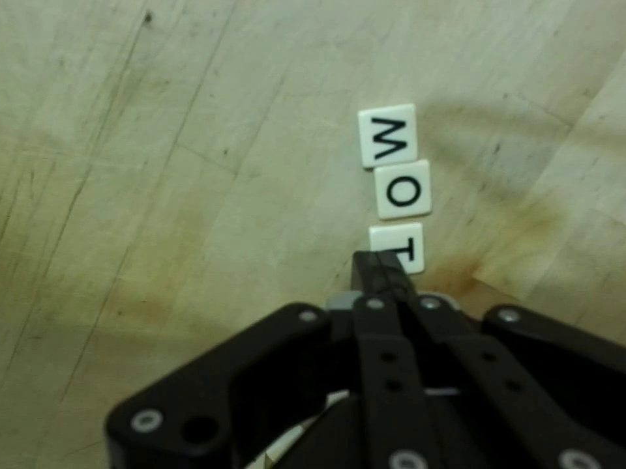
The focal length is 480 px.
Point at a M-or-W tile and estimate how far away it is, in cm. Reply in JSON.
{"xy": [388, 136], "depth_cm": 15.9}
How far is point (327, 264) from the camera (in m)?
0.175
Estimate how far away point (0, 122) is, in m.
0.159
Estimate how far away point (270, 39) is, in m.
0.151
